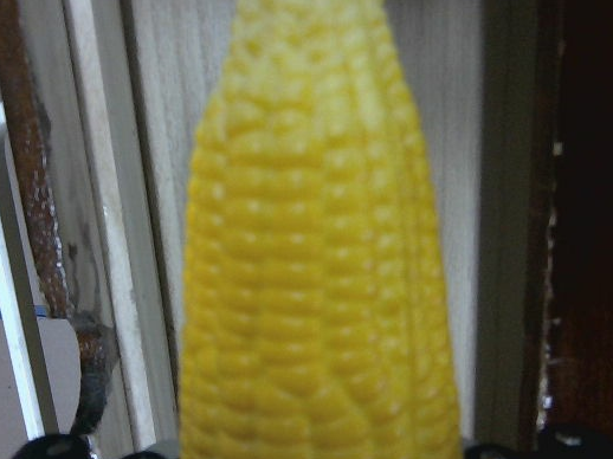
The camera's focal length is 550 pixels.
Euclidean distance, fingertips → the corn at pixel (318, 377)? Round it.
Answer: Something like 7 centimeters.
